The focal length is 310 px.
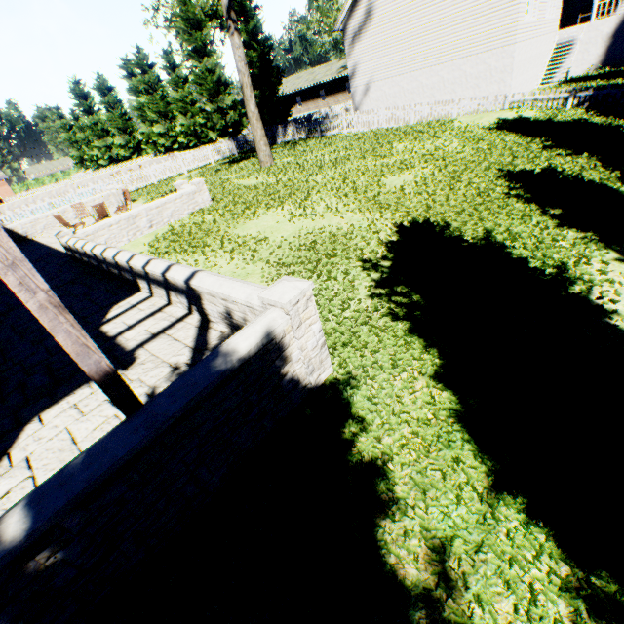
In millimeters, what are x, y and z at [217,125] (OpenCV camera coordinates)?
(-10517, -20871, 34875)

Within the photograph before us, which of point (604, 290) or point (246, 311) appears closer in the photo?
point (246, 311)

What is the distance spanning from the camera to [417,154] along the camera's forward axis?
41.9ft

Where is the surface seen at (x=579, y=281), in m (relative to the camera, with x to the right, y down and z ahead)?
(4.60, -0.53, 5.36)

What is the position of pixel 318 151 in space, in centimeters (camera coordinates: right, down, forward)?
(38, -950, 1848)

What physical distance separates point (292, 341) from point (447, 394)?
6.96 feet

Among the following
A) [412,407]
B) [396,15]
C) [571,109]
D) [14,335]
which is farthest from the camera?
[396,15]

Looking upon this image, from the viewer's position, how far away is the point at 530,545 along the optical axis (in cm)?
270

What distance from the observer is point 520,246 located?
6.52 m

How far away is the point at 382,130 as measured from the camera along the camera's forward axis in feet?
63.6

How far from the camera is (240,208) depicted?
37.3ft

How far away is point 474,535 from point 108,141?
68210mm

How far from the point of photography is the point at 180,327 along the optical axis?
518cm

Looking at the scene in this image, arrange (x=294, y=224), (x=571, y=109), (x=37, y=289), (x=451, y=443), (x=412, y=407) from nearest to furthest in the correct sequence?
(x=37, y=289) < (x=451, y=443) < (x=412, y=407) < (x=294, y=224) < (x=571, y=109)

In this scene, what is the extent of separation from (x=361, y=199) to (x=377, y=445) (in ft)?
26.4

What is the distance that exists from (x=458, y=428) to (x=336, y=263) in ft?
13.9

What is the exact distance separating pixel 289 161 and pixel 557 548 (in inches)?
745

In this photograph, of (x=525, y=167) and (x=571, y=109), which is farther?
(x=571, y=109)

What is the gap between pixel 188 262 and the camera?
26.9 feet

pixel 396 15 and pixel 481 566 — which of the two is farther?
pixel 396 15

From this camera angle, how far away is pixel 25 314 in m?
7.32

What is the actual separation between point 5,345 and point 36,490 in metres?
5.84

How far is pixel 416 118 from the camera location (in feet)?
67.7
